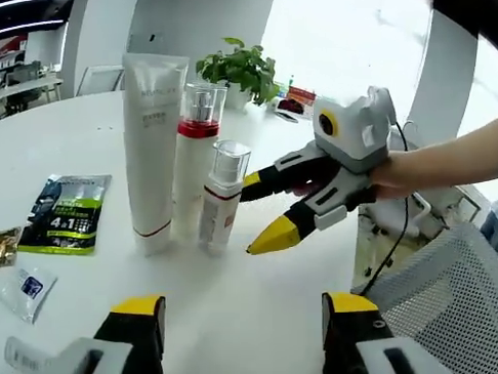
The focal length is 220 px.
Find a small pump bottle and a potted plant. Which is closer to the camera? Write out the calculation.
Small pump bottle: pixel (222, 190), depth ≈ 18.2 cm
Potted plant: pixel (247, 74), depth ≈ 80.4 cm
Depths: 18.2 < 80.4
Answer: small pump bottle
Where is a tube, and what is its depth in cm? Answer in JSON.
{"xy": [154, 77], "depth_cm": 12.4}
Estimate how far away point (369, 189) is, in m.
0.203
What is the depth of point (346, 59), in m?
1.779
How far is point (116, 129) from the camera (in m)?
0.463
